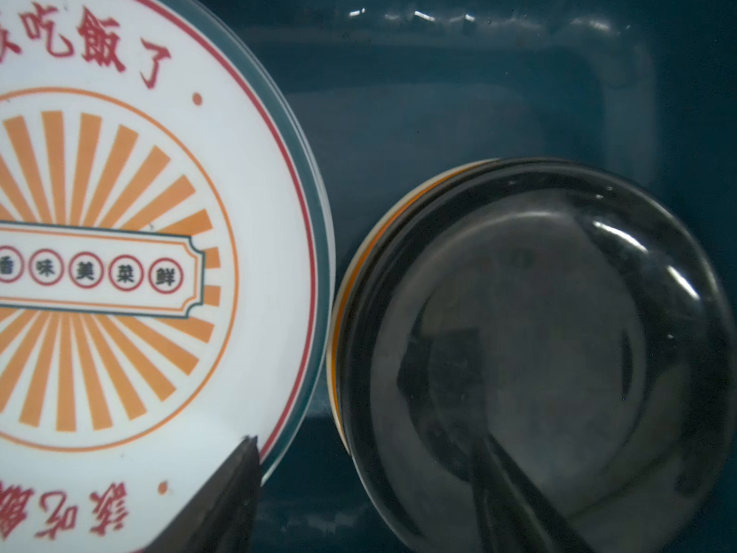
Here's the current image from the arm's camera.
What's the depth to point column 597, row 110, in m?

0.149 meters

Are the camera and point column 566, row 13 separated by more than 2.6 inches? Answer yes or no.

yes

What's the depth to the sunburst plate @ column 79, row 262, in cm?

10.7 centimeters

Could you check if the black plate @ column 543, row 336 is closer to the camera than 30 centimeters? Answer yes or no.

yes

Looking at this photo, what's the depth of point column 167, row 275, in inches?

4.3 inches

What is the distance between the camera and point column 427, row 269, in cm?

11.4 centimeters

